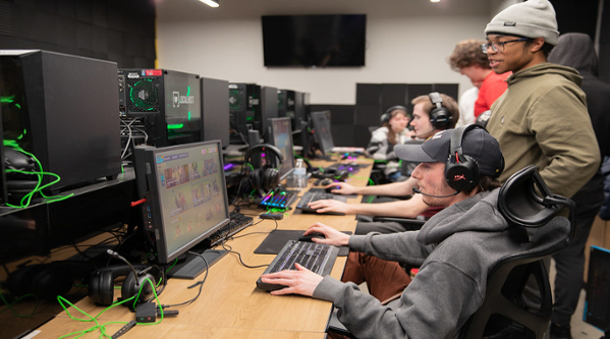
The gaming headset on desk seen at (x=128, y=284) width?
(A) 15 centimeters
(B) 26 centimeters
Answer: (A) 15 centimeters
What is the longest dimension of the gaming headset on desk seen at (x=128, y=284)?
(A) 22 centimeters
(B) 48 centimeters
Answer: (A) 22 centimeters
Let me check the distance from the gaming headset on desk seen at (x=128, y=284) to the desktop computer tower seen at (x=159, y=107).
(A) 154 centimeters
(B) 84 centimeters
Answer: (B) 84 centimeters
